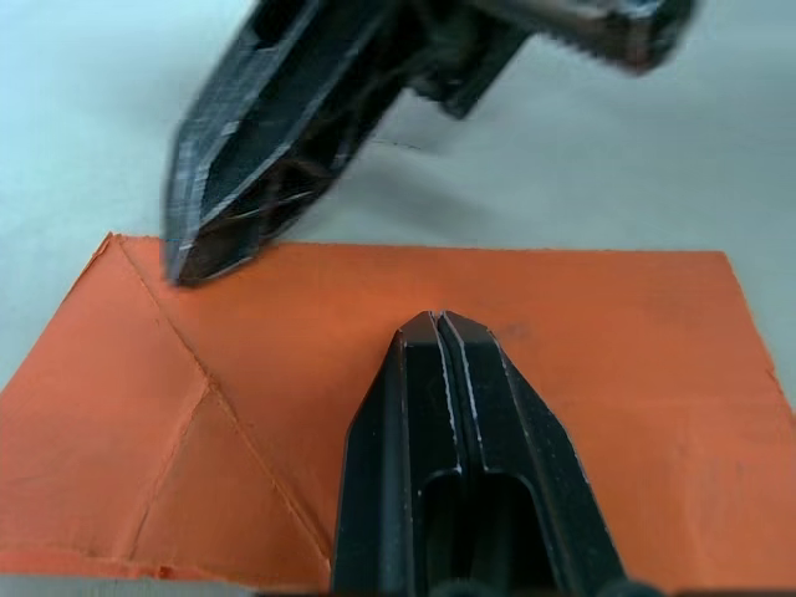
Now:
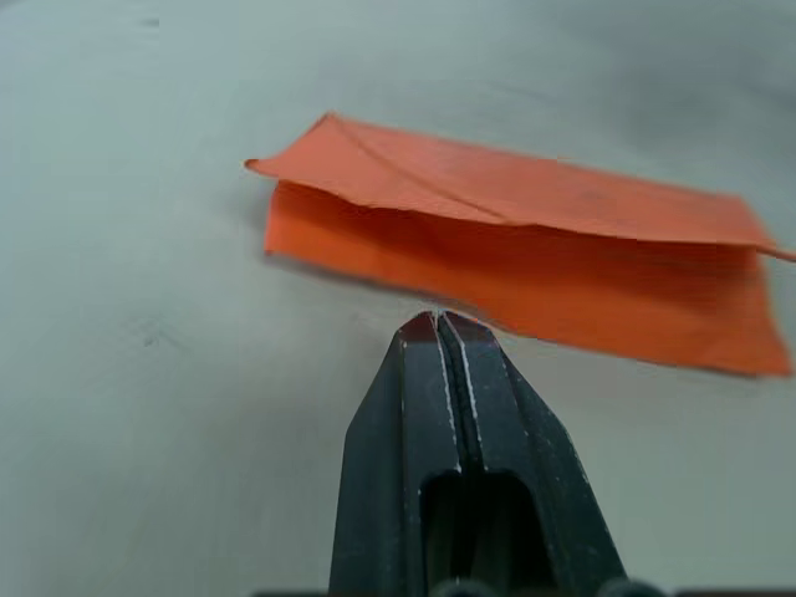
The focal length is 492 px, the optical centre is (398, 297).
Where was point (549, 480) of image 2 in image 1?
on the gripper
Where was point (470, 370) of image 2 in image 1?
on the gripper
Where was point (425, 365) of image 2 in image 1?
on the gripper
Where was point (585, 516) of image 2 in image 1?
on the gripper
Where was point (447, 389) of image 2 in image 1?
on the gripper
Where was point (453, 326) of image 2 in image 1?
on the gripper
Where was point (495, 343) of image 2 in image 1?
on the gripper
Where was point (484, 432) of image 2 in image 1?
on the gripper
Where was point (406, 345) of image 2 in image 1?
on the gripper
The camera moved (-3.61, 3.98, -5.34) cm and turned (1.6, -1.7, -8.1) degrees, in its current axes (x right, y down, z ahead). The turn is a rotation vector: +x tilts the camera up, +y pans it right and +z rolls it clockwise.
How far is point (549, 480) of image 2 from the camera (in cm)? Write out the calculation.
In image 1: it moves with the camera, so can't triangulate
Depth by eye ≈ 5.9 cm
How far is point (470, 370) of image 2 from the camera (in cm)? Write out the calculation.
In image 1: it moves with the camera, so can't triangulate
Depth by eye ≈ 6.9 cm
